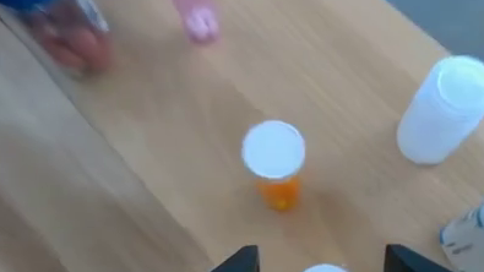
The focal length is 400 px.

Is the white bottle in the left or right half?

Right.

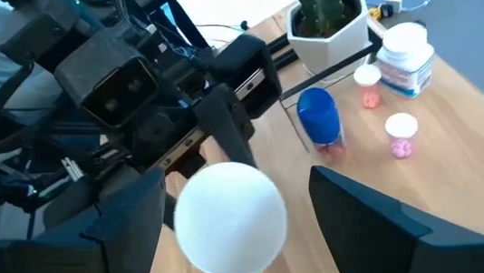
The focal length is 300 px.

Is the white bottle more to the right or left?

Right.

